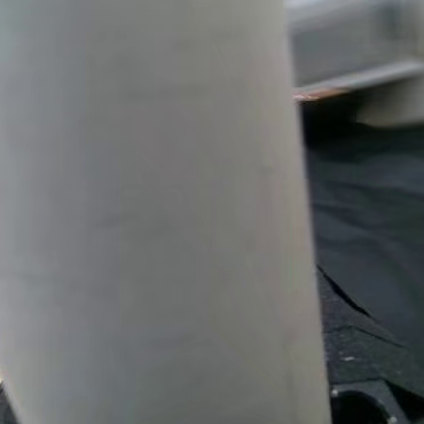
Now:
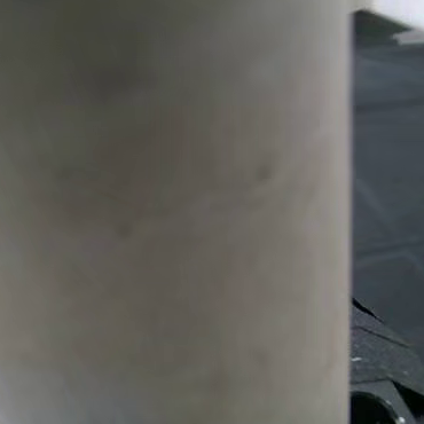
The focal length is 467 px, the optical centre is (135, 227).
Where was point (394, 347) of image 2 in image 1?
on the gripper
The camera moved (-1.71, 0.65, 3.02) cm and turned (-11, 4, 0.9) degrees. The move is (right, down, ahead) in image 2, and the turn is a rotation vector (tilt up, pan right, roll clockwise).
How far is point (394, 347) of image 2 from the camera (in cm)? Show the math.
Match in image 1: it moves with the camera, so can't triangulate
Depth ≈ 6.8 cm
